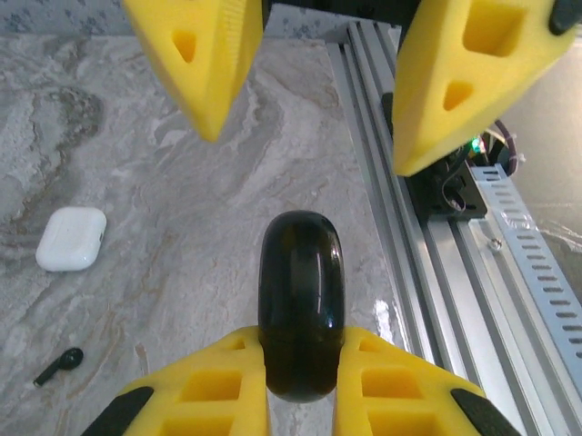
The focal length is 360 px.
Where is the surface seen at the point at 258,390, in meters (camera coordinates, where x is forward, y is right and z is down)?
(0.063, -0.005, 0.030)

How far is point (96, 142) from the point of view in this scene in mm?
379

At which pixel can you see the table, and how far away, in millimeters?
[136, 181], 350 millimeters

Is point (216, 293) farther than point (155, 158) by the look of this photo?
No

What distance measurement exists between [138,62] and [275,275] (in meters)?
0.494

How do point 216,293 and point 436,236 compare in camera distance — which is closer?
point 216,293

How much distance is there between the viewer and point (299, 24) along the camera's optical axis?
1.921 ft

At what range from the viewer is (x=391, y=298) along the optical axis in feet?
0.953

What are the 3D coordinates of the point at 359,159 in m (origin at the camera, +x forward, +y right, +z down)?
(0.390, 0.077, -0.064)

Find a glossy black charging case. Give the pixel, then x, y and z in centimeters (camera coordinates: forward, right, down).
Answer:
[300,303], at (7.2, 0.2, 1.7)

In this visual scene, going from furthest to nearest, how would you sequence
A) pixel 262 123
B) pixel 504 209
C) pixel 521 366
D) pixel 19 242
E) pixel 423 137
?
pixel 262 123 → pixel 504 209 → pixel 19 242 → pixel 521 366 → pixel 423 137

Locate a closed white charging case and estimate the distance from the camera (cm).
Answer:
(72,237), 28.8 cm

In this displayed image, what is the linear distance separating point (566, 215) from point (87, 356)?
1.479ft

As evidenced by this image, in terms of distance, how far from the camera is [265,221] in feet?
1.085

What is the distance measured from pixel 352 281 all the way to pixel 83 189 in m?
0.267

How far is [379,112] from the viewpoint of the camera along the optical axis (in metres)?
0.439

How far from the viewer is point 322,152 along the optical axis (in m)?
0.391

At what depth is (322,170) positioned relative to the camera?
37.4 cm

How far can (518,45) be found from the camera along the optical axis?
6.1cm

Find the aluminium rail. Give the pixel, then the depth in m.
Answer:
[428,272], 0.307 m

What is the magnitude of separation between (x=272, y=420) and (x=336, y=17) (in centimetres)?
58.3
